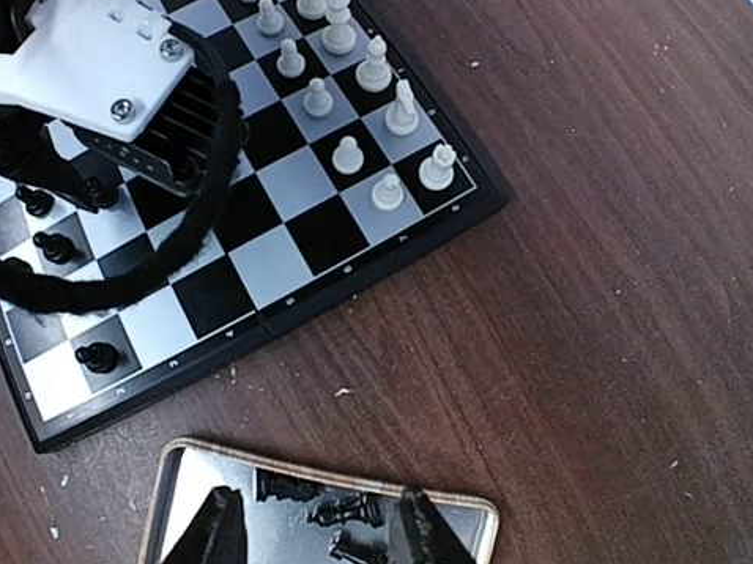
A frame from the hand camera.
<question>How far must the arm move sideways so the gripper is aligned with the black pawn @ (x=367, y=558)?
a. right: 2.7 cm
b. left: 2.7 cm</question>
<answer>a</answer>
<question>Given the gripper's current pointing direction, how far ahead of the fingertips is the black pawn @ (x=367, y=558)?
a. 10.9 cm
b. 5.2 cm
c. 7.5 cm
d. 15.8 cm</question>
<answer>c</answer>
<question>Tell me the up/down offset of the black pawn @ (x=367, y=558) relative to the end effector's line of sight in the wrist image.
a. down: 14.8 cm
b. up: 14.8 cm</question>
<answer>a</answer>
